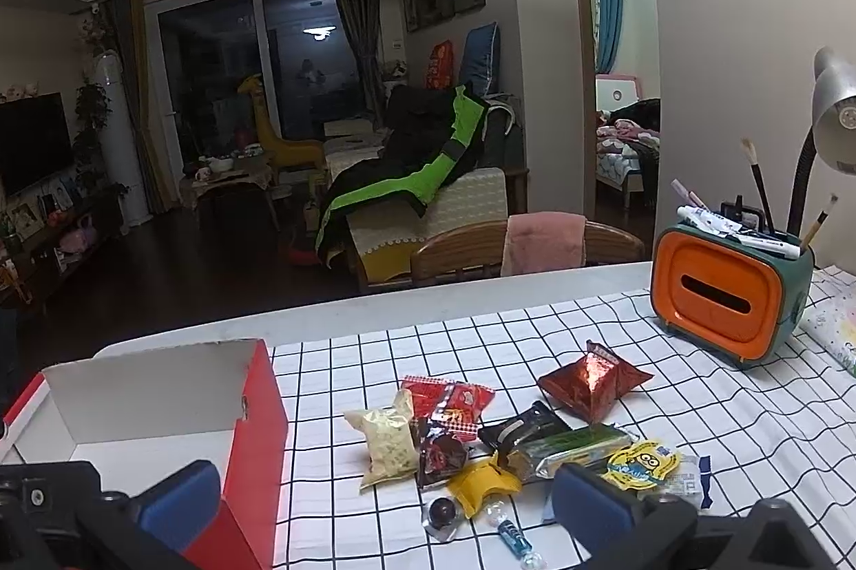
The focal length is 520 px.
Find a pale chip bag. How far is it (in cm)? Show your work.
Position in the image: (390, 446)
Endpoints: (378, 408), (395, 481)
Apparent span = sqrt((395 - 378)**2 + (481 - 408)**2) = 75 px
Real span ~ 6.6 cm
Distance = focal length * real span / apparent span = 520 * 6.6 / 75 = 45.8 cm
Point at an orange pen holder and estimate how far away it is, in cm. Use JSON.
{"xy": [724, 298], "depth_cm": 50.9}
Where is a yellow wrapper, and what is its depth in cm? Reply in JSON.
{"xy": [486, 484], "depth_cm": 40.7}
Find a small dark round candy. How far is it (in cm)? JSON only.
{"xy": [443, 513], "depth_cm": 40.5}
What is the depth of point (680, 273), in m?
0.555
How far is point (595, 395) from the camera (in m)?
0.472
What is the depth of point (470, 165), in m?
2.051
